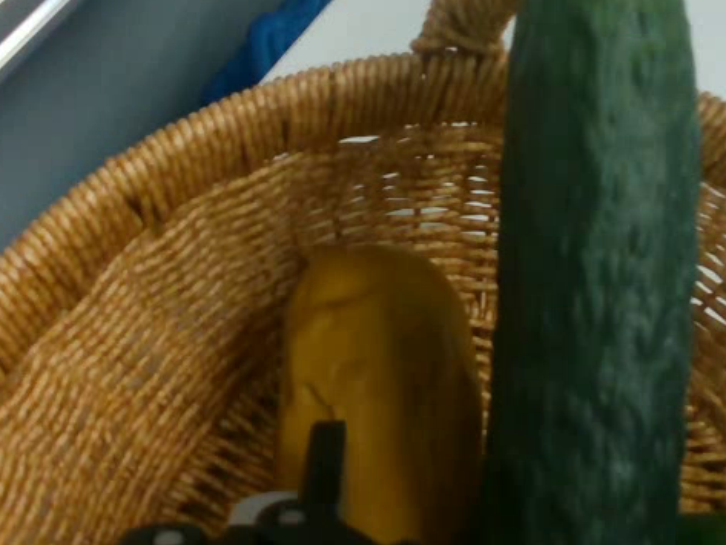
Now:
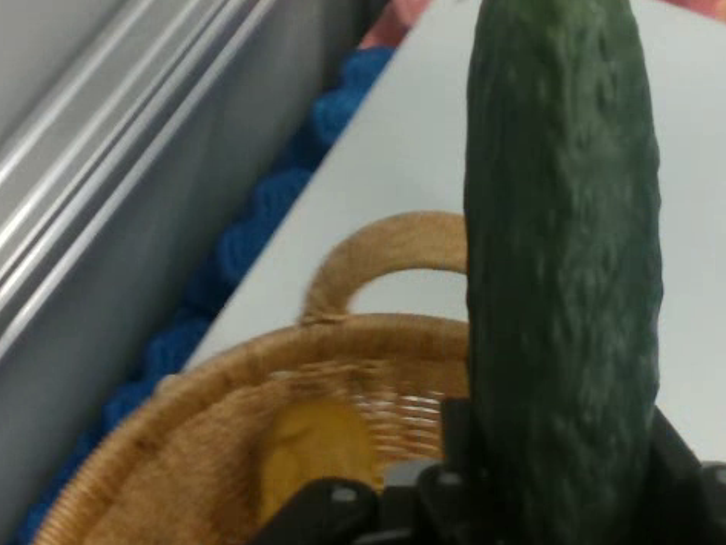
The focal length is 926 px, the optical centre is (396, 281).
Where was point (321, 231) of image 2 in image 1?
out of view
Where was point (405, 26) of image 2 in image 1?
out of view
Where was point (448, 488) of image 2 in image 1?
on the gripper
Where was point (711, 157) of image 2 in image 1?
out of view
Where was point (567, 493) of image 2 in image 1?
moved
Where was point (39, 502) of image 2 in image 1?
out of view
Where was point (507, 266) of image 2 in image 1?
moved
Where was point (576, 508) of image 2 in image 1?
moved
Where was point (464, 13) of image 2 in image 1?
out of view
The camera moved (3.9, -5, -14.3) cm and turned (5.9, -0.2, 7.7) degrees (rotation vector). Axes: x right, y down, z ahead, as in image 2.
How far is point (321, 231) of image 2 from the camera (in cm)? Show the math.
Match in image 1: out of view, so can't triangulate
Depth: about 49.6 cm
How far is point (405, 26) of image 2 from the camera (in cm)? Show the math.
Match in image 1: out of view, so can't triangulate
Depth: about 82.9 cm
